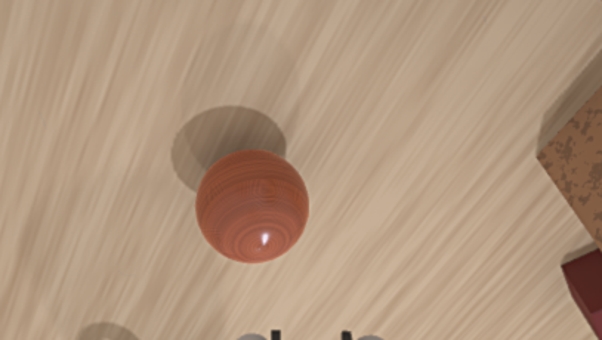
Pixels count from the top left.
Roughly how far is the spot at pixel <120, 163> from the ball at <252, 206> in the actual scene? about 5.3 cm
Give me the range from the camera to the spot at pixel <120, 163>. about 25.3 cm
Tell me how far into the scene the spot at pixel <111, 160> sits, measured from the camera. about 25.1 cm
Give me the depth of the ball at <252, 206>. about 23.4 cm
